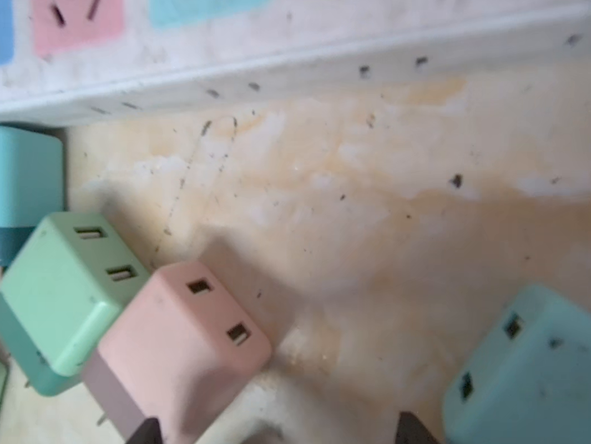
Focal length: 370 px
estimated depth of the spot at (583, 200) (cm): 9.8
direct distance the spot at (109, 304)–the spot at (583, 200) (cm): 13.3
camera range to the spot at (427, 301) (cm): 10.9
